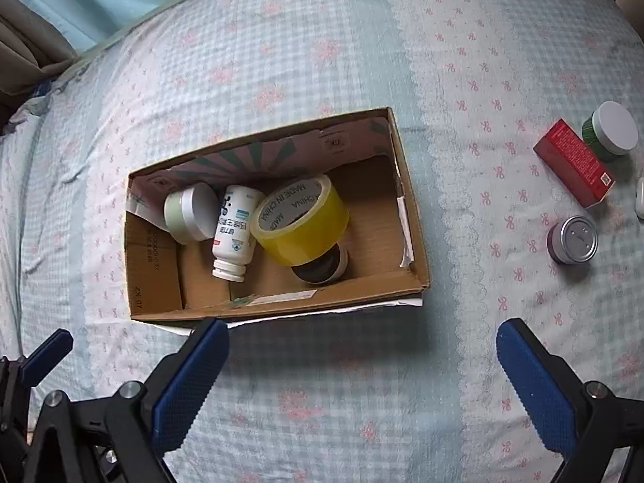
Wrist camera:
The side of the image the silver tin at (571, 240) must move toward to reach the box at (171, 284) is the left.
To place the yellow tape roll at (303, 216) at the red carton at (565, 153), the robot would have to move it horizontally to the right in the image.
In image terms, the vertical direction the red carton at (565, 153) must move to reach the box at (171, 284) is down.
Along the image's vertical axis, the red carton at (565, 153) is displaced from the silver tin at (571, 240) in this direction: up.
